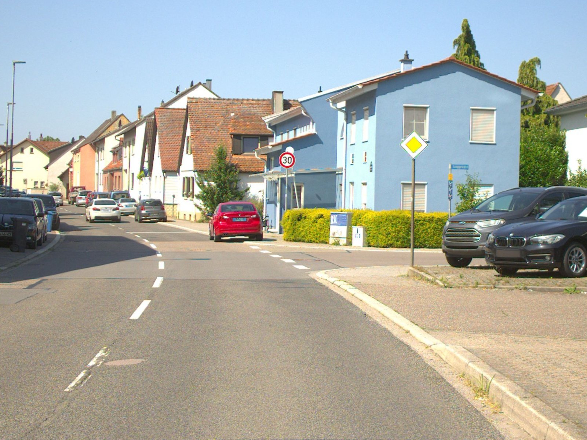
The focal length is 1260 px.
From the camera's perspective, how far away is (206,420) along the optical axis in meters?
8.69

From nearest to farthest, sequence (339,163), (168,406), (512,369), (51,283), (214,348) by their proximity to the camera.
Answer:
1. (168,406)
2. (512,369)
3. (214,348)
4. (51,283)
5. (339,163)

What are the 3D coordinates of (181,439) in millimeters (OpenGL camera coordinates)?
(-715, -1391, -8040)

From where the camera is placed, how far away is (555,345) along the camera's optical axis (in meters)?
12.6

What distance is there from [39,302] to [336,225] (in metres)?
25.1

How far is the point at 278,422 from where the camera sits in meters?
8.50

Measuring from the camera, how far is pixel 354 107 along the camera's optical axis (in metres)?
54.4

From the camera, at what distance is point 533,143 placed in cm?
5492

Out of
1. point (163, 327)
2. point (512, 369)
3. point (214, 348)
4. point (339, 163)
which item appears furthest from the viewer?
point (339, 163)

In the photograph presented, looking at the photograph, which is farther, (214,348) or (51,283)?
(51,283)

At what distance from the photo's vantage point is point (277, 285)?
22.0 m

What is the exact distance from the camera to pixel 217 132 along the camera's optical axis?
7834 cm

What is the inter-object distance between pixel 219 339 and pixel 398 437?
5.72 metres

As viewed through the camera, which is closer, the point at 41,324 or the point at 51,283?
the point at 41,324

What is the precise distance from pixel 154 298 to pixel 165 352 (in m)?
6.81

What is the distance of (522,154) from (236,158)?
105 ft

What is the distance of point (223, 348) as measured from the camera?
41.5 feet

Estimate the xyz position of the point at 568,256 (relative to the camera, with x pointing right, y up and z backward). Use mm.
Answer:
(4649, -618, -21255)

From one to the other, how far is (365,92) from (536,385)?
38011 mm

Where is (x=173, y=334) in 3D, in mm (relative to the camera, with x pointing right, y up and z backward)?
(-1333, -1268, -13948)

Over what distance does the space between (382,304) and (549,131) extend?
39.3 metres

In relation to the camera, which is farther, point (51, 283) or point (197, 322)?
point (51, 283)

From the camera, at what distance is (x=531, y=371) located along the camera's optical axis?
1020cm
